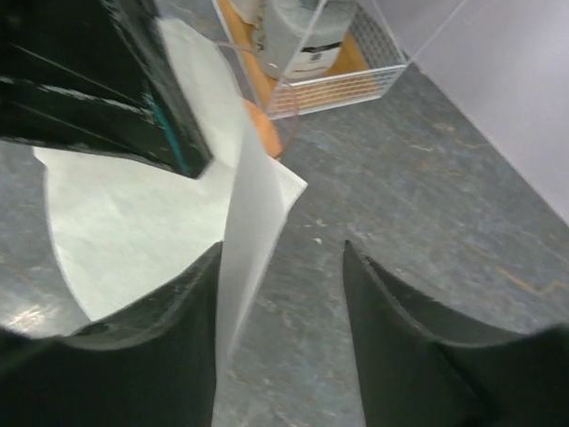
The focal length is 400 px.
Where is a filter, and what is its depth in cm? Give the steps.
Pixel: (283, 5)
Edge pixels: (260, 18), (342, 41)
Size in pixels = √((342 - 260)² + (41 - 18)²) = 85 px
Actual size ≈ 10.8 cm
Distance from the camera = focal length × actual size / size in pixels = 400 × 10.8 / 85 = 50.8 cm
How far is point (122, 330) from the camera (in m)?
0.074
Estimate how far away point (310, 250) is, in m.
0.515
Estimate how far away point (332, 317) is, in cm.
49.4
